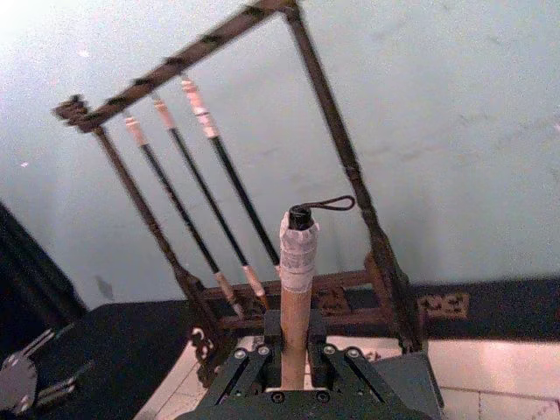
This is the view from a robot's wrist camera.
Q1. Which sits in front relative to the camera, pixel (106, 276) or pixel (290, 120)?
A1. pixel (290, 120)

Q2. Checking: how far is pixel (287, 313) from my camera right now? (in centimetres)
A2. Its depth is about 14.3 centimeters.

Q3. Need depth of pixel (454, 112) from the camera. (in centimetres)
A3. It's about 32.2 centimeters away.

